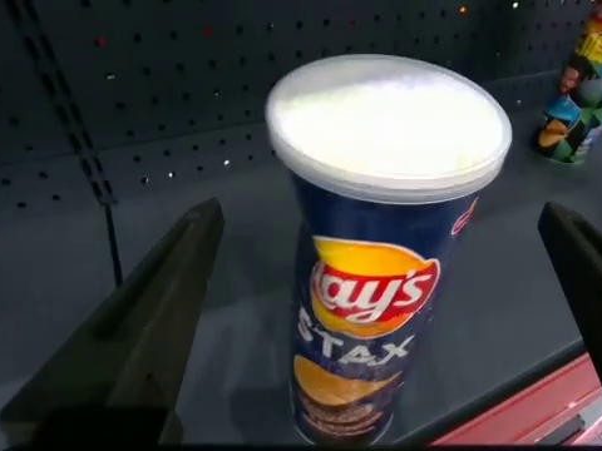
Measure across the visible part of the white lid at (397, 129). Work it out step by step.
Real size ≈ 6.8 cm
Opposite edges: (268, 122), (511, 136)
Size in pixels = √((511 − 268)² + (136 − 122)²) = 243 px
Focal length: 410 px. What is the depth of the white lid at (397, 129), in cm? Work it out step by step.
Depth = focal length × real size ÷ size in pixels = 410 × 6.8 ÷ 243 = 11.5 cm
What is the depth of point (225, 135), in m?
0.384
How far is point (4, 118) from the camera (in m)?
0.296
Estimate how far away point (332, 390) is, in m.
0.180
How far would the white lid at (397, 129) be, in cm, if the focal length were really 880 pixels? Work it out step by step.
Depth = focal length × real size ÷ size in pixels = 880 × 6.8 ÷ 243 = 24.6 cm
